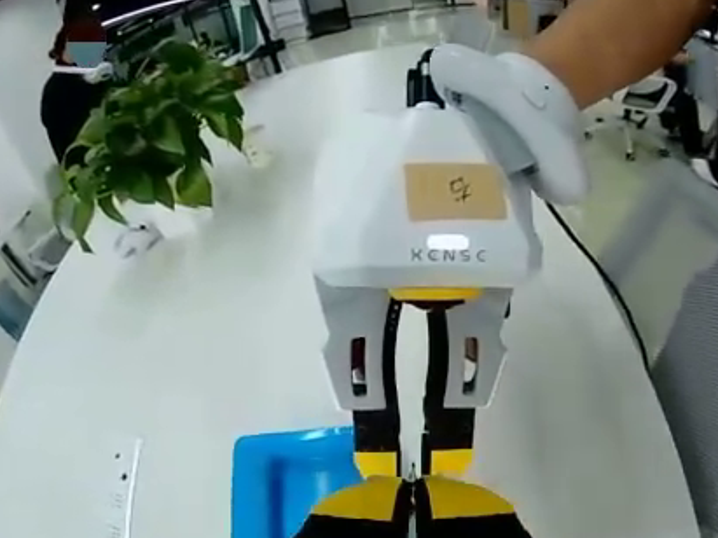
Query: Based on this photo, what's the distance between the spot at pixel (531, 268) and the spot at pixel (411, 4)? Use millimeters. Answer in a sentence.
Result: Taking depth into account, the spot at pixel (531, 268) and the spot at pixel (411, 4) are 7032mm apart.
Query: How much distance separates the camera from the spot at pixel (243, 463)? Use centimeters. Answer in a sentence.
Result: The distance from the camera to the spot at pixel (243, 463) is 26.9cm.
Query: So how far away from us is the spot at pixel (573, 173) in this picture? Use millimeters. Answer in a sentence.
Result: The camera is separated from the spot at pixel (573, 173) by 86mm.
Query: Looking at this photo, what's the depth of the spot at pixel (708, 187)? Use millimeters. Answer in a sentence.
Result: The camera is separated from the spot at pixel (708, 187) by 226mm.
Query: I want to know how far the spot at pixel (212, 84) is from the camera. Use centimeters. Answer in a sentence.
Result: The depth of the spot at pixel (212, 84) is 50.9cm.
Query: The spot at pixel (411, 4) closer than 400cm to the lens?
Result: no
